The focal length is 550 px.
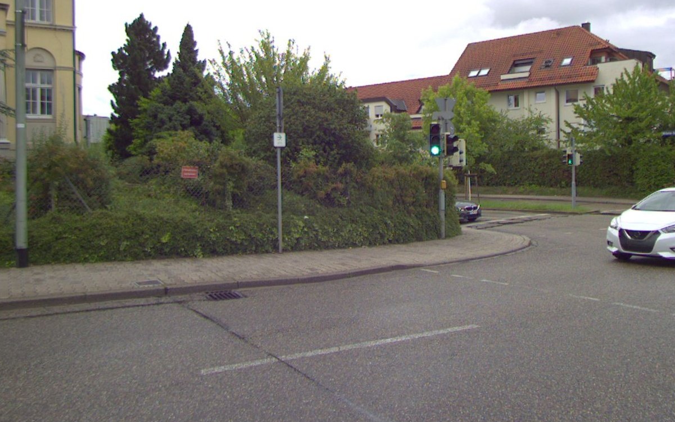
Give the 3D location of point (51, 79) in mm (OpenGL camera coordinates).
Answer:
(-10771, 4777, -20380)

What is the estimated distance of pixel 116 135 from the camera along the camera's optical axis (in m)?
22.5

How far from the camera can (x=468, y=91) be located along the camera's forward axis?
51669 mm

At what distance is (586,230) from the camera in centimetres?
1729

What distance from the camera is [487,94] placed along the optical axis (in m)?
50.5

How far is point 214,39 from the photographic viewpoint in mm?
16485

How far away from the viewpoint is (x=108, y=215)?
29.6 feet

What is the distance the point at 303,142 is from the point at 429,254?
12.7 feet

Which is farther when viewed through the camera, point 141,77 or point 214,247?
point 141,77

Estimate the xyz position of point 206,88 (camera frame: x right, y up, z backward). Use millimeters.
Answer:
(-3970, 3556, -16475)

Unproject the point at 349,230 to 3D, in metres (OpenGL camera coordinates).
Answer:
(0.26, -0.40, -11.99)

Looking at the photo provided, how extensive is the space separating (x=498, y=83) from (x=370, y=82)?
1999 centimetres

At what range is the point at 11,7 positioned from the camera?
788 cm

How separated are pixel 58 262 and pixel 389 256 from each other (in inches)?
217

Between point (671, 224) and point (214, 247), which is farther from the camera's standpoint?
point (671, 224)

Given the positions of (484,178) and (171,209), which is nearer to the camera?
(171,209)

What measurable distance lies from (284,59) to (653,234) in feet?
36.4

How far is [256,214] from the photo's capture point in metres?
10.6

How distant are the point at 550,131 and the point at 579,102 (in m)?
7.89

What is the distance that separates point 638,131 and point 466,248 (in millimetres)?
30777

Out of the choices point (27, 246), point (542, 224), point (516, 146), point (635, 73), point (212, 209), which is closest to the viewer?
point (27, 246)

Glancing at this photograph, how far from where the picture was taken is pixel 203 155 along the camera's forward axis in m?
11.6

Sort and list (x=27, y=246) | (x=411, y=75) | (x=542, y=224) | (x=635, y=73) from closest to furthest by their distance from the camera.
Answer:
1. (x=27, y=246)
2. (x=542, y=224)
3. (x=635, y=73)
4. (x=411, y=75)
